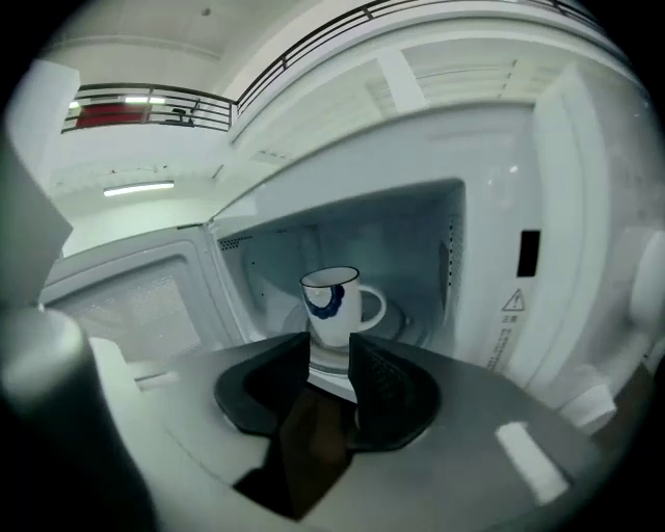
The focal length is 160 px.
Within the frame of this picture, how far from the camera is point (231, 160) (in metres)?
1.932

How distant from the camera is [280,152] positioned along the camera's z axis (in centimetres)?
240.7

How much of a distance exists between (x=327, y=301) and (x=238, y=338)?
7.46 inches

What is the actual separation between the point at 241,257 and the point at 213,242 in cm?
4.9

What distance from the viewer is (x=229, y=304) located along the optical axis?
0.210 metres

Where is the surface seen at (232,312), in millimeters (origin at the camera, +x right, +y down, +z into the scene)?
(-154, 76, 213)

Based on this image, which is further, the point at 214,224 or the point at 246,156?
the point at 246,156

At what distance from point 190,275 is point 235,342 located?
0.125 meters

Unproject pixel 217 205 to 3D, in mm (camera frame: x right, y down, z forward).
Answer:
(-2358, -1197, 2723)

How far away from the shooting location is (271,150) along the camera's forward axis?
2.272 m

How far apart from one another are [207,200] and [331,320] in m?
3.697

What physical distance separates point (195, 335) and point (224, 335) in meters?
0.044

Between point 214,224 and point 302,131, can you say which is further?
point 302,131

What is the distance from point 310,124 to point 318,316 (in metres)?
2.608

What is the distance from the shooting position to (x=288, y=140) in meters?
2.108

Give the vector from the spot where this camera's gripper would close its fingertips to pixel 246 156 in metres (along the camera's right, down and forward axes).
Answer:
(-1.248, -1.631, 1.785)

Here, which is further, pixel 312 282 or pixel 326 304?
pixel 312 282

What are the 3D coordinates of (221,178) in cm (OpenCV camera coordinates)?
(-209.4, -161.9, 241.9)

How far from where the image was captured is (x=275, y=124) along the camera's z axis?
137.7cm

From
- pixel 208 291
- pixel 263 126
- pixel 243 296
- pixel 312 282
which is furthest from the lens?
pixel 263 126

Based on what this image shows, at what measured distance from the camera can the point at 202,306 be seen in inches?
7.16

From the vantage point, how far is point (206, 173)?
2.306 meters

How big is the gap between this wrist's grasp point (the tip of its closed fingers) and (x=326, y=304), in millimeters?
37

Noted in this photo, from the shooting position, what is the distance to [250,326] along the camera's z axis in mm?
234

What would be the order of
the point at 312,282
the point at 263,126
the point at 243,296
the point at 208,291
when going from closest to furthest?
1. the point at 312,282
2. the point at 208,291
3. the point at 243,296
4. the point at 263,126
